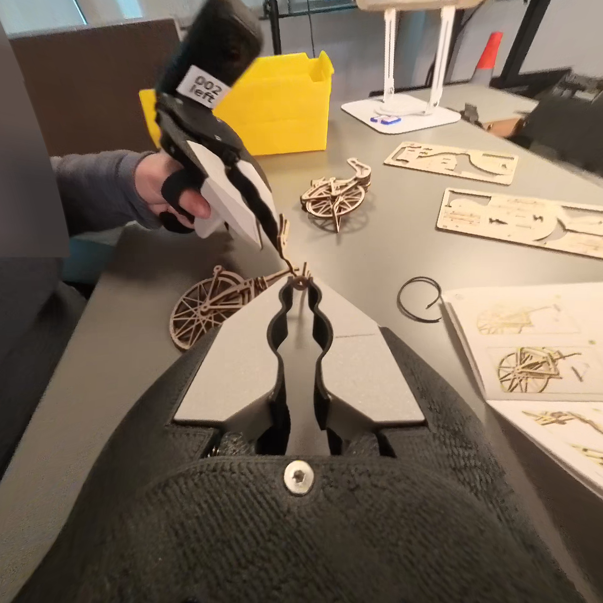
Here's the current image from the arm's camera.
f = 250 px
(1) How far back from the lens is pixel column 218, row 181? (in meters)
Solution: 0.194 meters
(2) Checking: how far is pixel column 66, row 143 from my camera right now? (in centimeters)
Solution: 215.3 centimeters
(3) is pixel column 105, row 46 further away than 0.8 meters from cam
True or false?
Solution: true
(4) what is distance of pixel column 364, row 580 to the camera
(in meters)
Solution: 0.038 meters
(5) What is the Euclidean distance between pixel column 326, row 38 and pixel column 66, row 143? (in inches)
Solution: 92.8 inches
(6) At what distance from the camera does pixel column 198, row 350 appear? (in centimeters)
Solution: 8.6 centimeters
